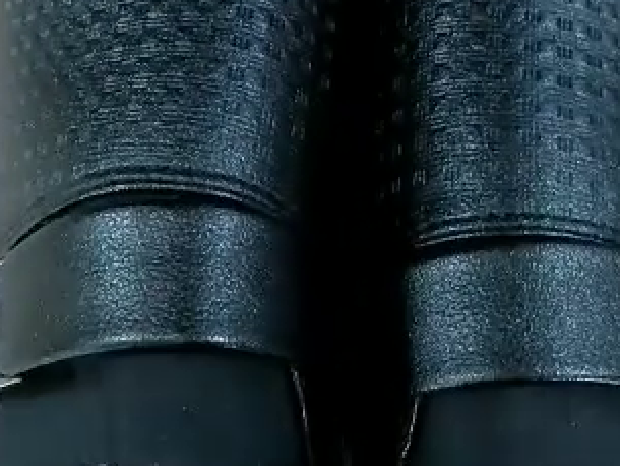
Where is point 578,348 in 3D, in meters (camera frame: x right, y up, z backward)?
(0.038, -0.016, -0.099)

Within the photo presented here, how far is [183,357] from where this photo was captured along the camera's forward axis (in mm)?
102

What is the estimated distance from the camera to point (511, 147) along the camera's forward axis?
0.367 ft

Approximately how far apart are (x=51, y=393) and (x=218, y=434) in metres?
0.028

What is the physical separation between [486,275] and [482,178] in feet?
0.053

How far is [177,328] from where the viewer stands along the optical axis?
0.338 ft

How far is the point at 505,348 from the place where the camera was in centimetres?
10.0

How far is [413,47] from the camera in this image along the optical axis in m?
0.123

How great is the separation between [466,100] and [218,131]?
0.040 meters

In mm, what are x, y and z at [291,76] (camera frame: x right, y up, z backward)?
(-3, 26, -123)

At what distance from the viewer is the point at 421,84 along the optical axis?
12.0 centimetres

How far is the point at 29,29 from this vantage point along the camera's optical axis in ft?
0.419

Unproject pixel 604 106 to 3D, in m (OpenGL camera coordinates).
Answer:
(0.048, 0.022, -0.115)

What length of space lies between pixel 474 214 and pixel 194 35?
0.179ft

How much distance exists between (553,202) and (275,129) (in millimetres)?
46

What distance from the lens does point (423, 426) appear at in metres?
0.101

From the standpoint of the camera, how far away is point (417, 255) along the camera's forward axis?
11.0 cm

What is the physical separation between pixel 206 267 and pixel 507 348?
0.045 metres
